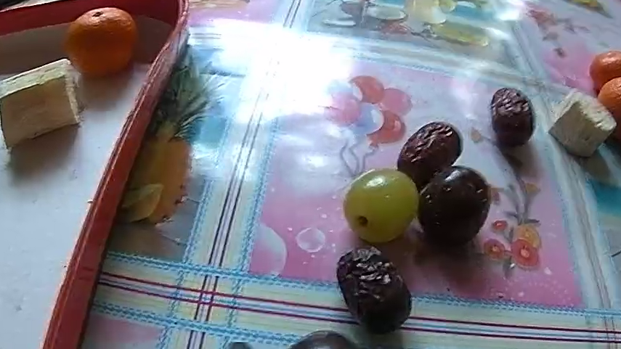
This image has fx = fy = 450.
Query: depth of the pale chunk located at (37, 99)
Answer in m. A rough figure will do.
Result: About 0.15 m.
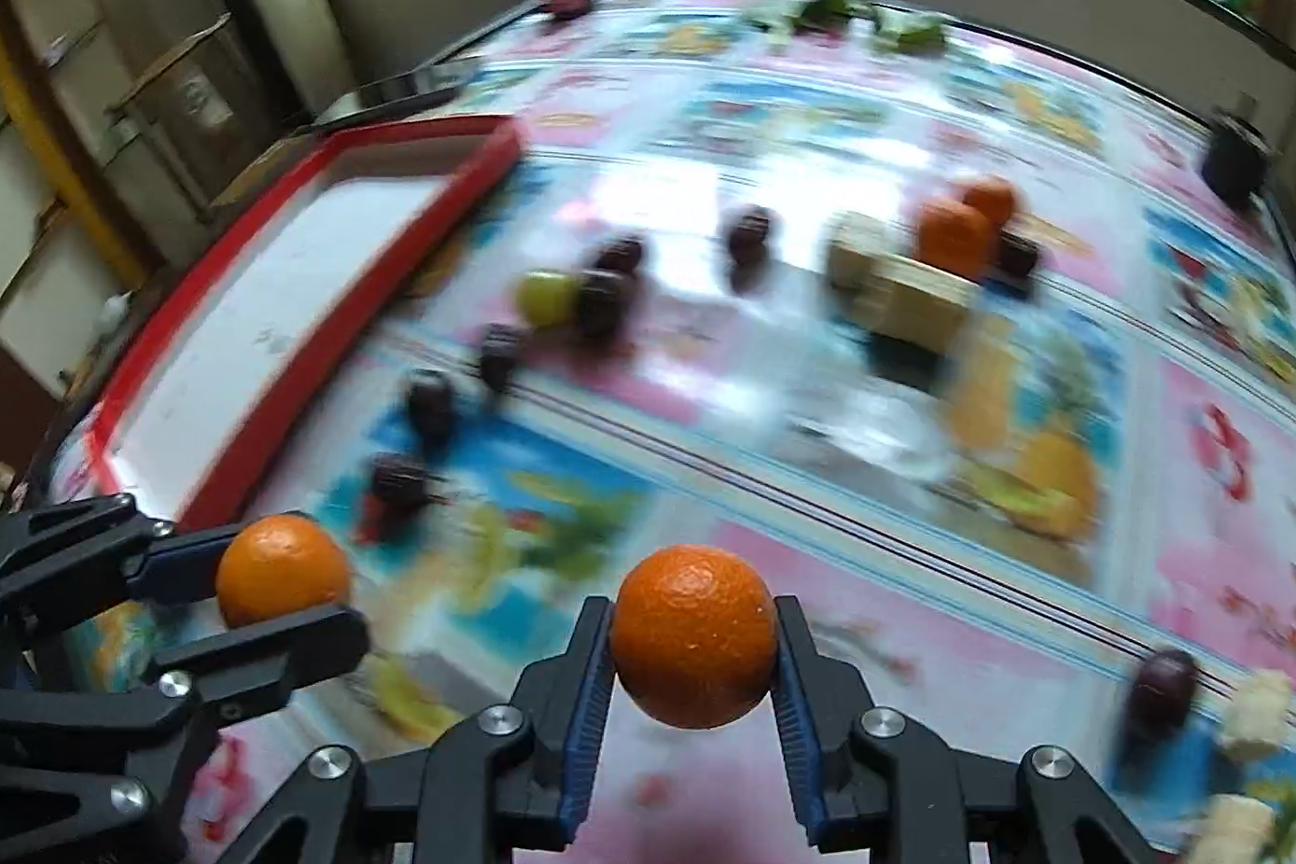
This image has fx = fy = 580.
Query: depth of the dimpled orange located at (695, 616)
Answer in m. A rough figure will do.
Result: About 0.10 m.
